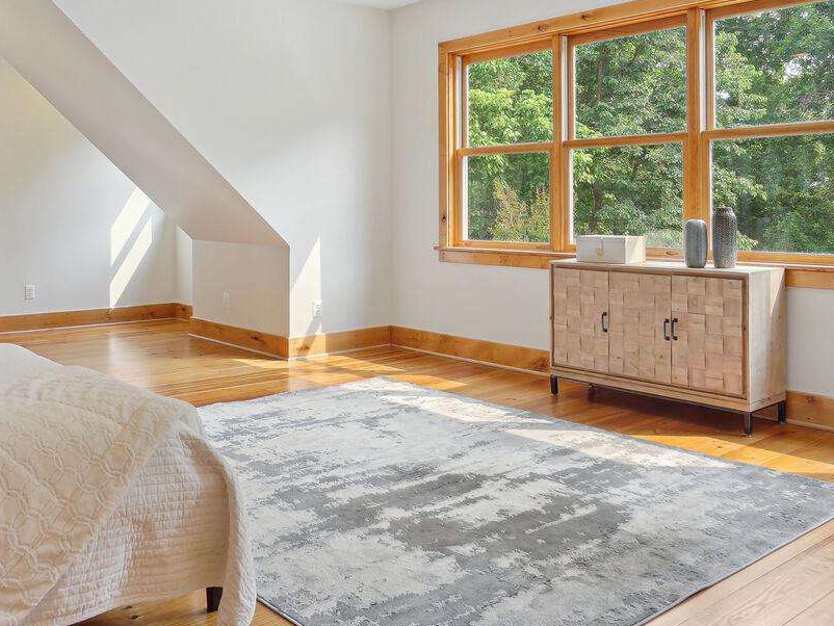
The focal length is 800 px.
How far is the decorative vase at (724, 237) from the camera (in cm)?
428.8
